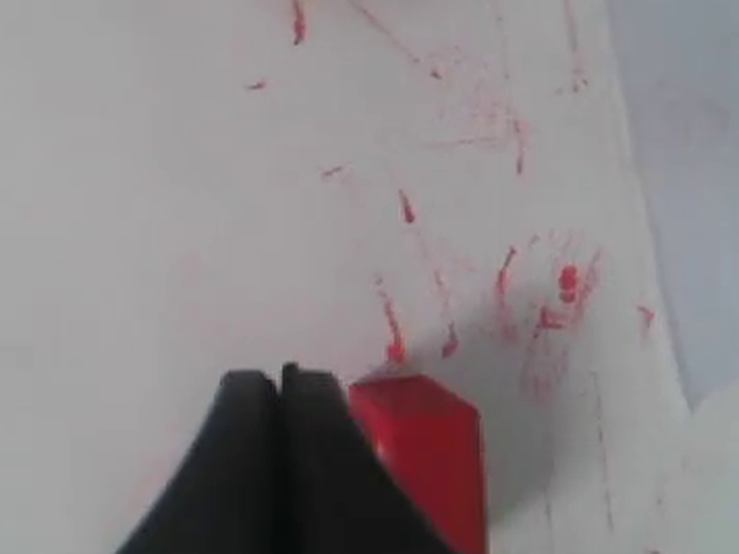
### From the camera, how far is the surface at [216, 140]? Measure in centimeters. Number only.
17.9

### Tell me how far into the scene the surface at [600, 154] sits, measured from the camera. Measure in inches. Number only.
8.6

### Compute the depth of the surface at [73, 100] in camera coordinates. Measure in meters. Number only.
0.167

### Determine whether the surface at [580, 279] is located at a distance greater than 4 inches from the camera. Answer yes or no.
yes

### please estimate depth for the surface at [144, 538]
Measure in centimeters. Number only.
8.2

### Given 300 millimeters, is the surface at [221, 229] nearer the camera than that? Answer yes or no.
yes

